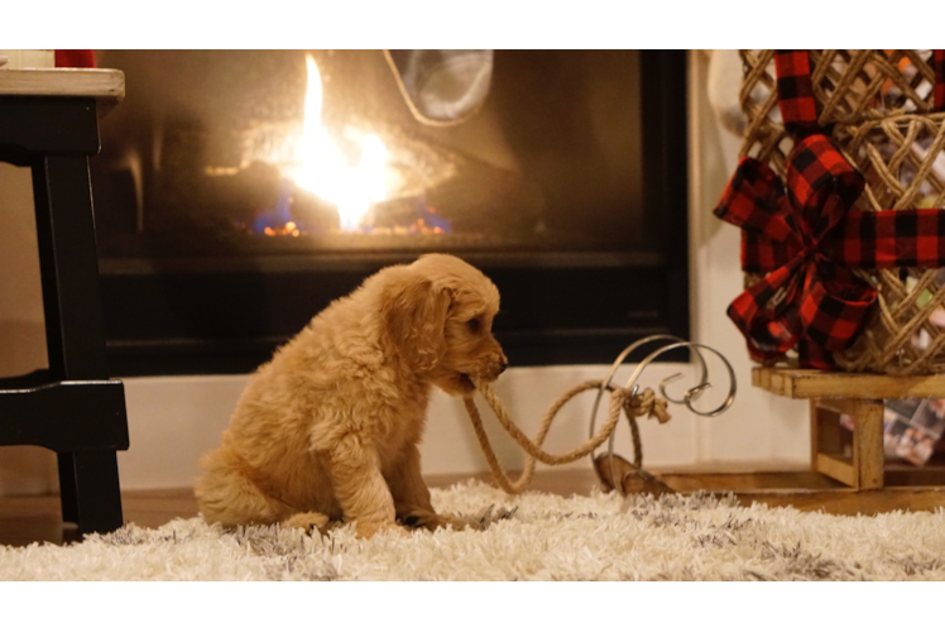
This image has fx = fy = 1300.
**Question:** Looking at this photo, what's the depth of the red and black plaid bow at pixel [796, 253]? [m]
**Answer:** 1.454 m

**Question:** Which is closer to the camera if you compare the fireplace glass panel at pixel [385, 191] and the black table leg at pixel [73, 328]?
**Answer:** the black table leg

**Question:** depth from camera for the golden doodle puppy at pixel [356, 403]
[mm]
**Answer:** 1256 mm

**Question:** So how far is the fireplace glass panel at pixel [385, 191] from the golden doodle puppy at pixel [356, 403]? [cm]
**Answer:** 58.0 cm

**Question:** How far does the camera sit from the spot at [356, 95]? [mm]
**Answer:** 1771 mm

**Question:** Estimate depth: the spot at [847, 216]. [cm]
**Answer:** 138.9 cm

